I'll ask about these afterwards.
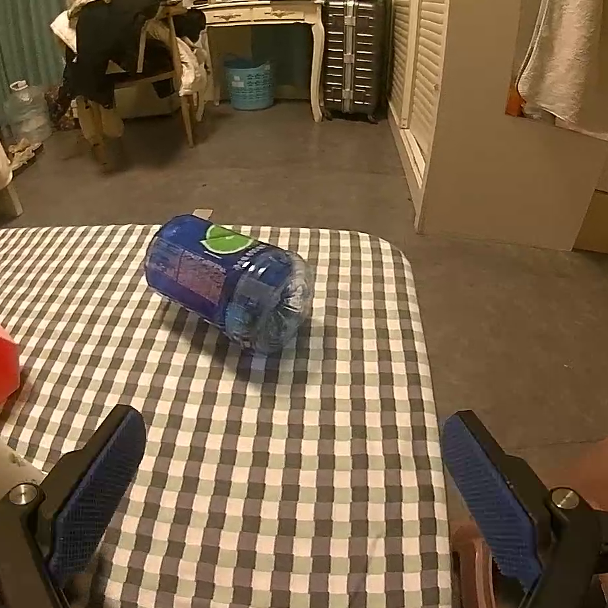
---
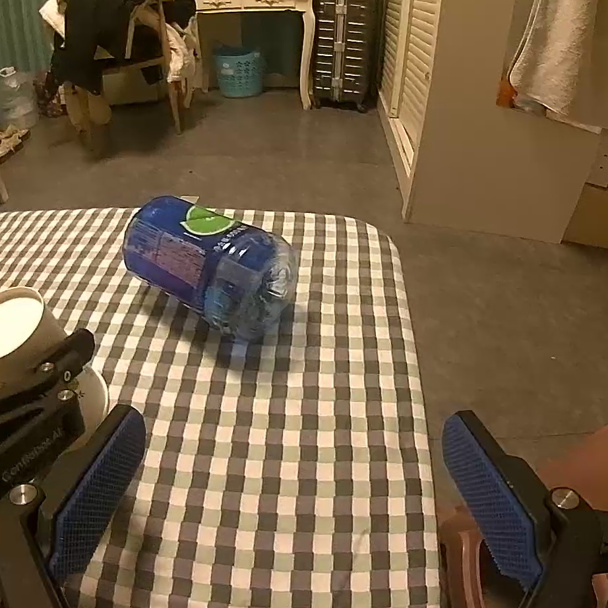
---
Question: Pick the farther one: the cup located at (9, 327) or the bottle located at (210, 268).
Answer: The bottle.

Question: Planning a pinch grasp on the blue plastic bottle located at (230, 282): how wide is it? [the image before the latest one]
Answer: Approximately 6.2 cm.

